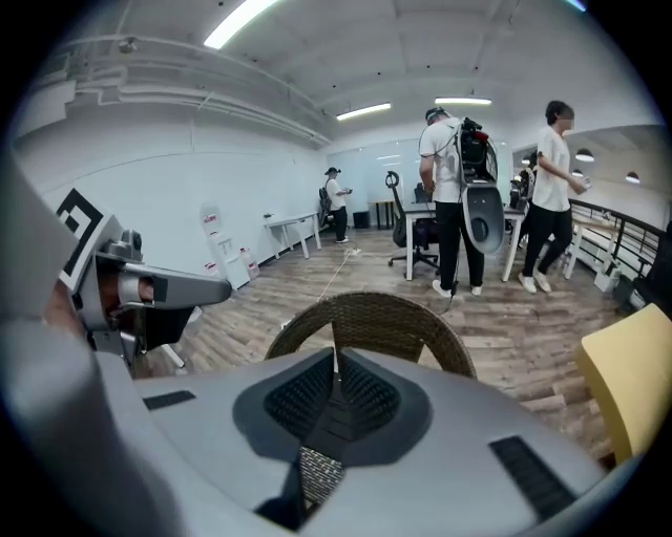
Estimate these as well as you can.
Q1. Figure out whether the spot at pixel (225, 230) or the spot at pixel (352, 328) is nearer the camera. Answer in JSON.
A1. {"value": "spot at pixel (352, 328)"}

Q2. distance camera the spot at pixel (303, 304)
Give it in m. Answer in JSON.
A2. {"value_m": 1.63}

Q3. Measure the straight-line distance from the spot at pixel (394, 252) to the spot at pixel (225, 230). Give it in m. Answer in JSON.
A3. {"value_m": 2.69}

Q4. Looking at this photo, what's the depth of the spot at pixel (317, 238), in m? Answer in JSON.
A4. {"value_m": 3.25}

